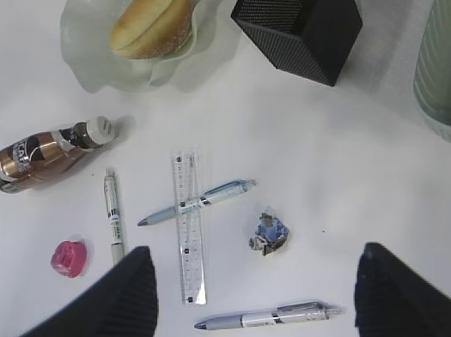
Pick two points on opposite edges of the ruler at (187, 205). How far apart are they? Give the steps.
Real size ≈ 16.8 cm
Endpoints: (185, 151), (192, 303)
Apparent size = √((192 - 185)² + (303 - 151)²) = 152 px
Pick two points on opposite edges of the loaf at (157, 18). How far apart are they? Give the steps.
Real size ≈ 8.0 cm
Endpoints: (119, 18), (191, 18)
Apparent size = 191 - 119 = 72 px
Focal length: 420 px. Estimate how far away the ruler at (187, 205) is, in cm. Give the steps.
Distance from the camera = focal length · real size / apparent size = 420 · 16.8 / 152 = 46.4 cm
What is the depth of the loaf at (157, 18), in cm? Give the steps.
Distance from the camera = focal length · real size / apparent size = 420 · 8.0 / 72 = 46.7 cm
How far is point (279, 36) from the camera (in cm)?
35.0
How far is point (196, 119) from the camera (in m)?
0.490
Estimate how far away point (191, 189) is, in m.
0.470
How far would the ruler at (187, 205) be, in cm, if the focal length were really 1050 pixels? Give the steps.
Distance from the camera = focal length · real size / apparent size = 1050 · 16.8 / 152 = 116.1 cm
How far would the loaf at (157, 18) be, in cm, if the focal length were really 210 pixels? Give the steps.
Distance from the camera = focal length · real size / apparent size = 210 · 8.0 / 72 = 23.3 cm
